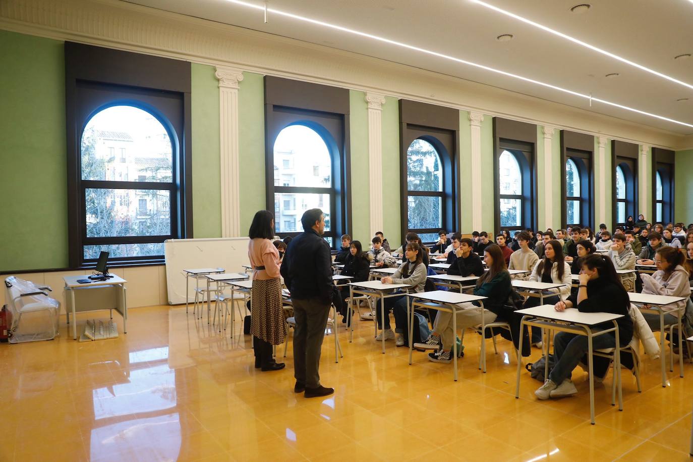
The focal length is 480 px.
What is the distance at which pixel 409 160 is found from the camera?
11.3m

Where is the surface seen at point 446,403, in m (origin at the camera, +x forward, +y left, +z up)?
(3.65, -0.77, -1.32)

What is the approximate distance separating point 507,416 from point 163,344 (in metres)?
3.87

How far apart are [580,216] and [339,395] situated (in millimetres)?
14043

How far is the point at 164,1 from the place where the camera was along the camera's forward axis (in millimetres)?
7230

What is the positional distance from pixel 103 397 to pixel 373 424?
2.21m

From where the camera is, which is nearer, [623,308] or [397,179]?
[623,308]

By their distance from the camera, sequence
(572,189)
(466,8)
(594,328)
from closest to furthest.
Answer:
1. (594,328)
2. (466,8)
3. (572,189)

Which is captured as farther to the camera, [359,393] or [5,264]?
[5,264]

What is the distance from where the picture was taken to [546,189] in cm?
1385

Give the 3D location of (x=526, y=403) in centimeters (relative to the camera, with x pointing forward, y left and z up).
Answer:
(362, -137, -130)

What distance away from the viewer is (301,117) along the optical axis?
373 inches

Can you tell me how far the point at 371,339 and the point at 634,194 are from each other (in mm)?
15183

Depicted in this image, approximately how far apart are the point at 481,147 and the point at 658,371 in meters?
8.68

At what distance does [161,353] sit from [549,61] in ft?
30.4

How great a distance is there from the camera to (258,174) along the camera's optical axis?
8930mm

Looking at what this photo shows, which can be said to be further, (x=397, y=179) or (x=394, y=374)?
(x=397, y=179)

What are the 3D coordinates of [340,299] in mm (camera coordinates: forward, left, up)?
(3838, 51, -552)

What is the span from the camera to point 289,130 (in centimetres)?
969

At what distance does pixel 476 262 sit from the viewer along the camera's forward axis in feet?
20.0

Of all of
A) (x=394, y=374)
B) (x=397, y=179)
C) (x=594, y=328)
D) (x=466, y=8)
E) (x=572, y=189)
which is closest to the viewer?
(x=594, y=328)

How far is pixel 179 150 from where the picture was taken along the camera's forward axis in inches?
328

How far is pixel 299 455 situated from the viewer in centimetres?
285
